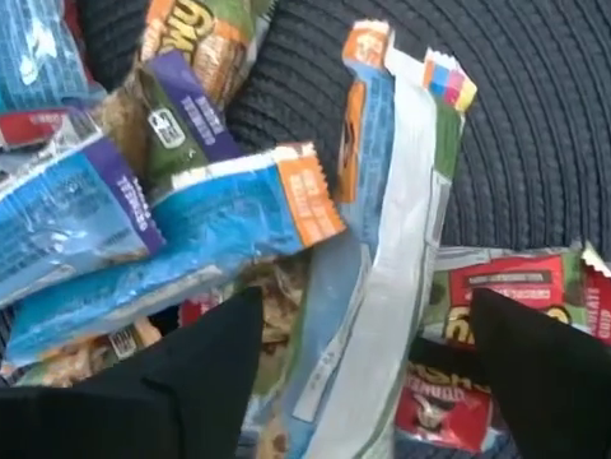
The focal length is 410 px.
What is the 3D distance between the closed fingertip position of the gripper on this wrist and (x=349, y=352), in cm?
1.8

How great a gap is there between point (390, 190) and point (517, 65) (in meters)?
0.06

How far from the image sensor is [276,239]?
4.23 inches

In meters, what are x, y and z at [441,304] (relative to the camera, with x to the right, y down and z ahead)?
(0.037, 0.020, 0.109)

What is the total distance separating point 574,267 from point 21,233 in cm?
15.0

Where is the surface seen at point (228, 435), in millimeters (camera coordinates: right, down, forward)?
(-15, 40, 81)

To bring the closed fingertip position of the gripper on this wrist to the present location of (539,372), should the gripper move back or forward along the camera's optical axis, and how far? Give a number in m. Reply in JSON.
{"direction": "back", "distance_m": 0.034}

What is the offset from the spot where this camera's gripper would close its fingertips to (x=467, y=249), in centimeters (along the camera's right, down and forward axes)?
(3.1, -1.4, 1.1)

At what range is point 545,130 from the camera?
11.9cm

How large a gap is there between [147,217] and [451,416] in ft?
0.30

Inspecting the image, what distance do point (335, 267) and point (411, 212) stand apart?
2.3 centimetres

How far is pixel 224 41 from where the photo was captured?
0.403 ft

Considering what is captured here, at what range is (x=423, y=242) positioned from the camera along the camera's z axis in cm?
9.5

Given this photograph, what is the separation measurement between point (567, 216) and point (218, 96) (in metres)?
0.11

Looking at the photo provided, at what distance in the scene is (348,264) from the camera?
0.328 ft

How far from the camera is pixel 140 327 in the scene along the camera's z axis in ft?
0.46

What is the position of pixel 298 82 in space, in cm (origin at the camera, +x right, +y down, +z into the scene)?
(-0.2, -4.8, 13.6)

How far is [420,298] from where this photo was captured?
93 millimetres

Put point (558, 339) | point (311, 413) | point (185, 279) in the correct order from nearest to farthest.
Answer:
point (558, 339) < point (311, 413) < point (185, 279)

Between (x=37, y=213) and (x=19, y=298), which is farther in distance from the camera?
(x=19, y=298)

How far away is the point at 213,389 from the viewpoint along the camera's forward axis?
7.3cm

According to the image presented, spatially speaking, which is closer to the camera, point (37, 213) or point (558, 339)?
point (558, 339)

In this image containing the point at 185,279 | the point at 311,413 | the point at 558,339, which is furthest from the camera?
the point at 185,279

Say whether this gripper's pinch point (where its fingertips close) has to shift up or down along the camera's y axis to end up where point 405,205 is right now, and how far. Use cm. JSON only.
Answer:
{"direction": "up", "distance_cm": 2.5}

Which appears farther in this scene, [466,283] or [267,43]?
[267,43]

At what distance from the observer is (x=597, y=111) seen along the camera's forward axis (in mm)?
115

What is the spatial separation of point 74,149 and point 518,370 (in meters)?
0.11
